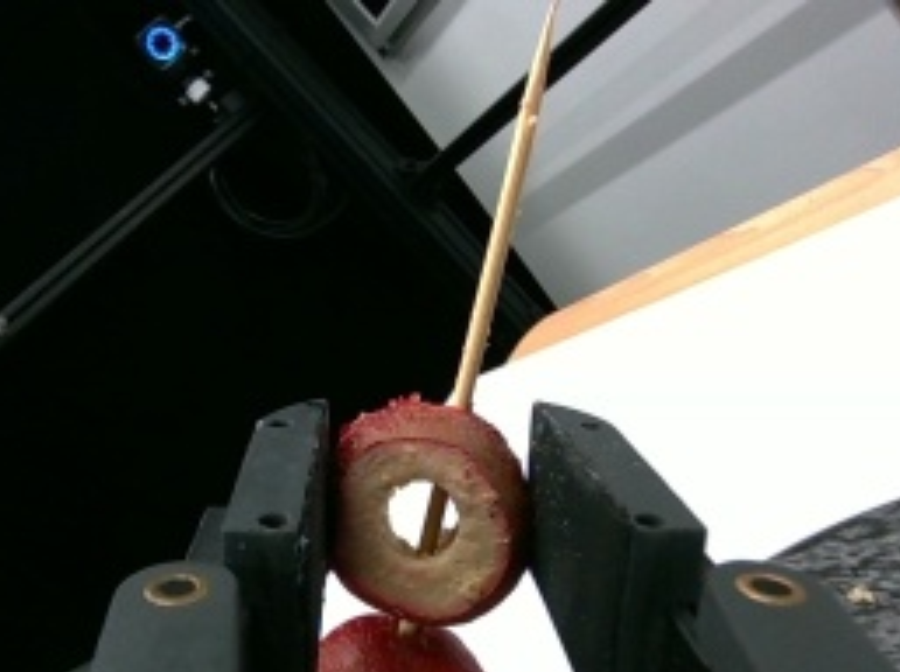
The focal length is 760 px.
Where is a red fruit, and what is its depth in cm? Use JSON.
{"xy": [418, 442], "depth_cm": 8.8}
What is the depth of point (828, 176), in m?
1.31
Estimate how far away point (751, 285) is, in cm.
37.0
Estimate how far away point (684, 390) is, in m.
0.34
